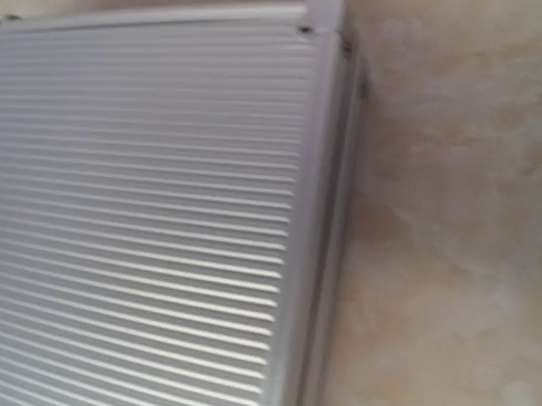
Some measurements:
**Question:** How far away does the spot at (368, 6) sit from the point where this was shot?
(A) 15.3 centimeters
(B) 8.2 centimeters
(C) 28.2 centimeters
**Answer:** C

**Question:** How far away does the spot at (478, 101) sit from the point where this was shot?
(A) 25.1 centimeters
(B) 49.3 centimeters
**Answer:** A

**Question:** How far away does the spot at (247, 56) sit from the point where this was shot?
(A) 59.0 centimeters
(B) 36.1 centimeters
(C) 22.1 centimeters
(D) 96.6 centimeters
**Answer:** C

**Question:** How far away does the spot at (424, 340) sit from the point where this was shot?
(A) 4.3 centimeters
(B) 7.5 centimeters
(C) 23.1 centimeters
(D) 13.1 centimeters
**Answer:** C

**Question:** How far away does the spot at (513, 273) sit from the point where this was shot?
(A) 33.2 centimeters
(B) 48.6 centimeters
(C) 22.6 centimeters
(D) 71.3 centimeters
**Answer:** C

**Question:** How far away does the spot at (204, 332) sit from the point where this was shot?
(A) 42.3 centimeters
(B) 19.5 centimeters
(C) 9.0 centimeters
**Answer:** B

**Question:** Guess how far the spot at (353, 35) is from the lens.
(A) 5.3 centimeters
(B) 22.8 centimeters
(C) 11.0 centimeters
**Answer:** B

